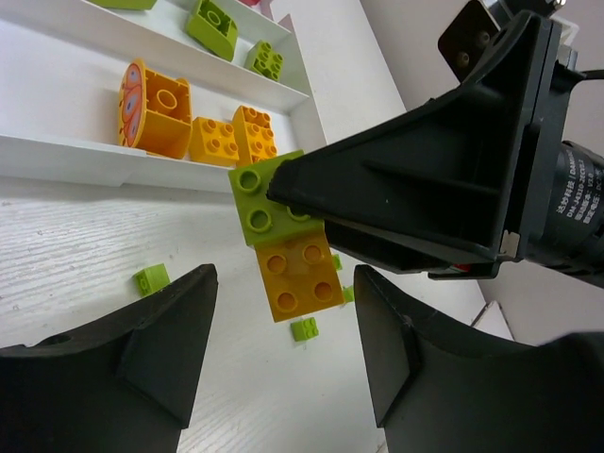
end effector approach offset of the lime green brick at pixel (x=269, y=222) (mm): 9
